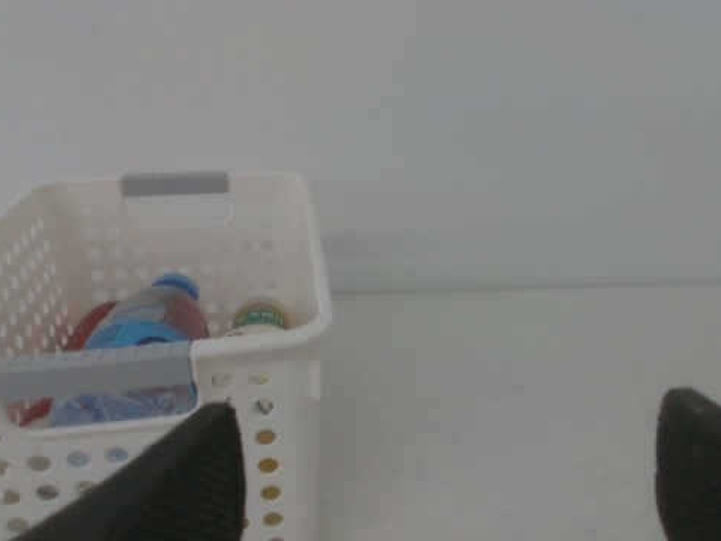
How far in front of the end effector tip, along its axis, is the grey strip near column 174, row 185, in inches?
about 15.0 in
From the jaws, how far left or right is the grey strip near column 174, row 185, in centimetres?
left: 18.5 cm
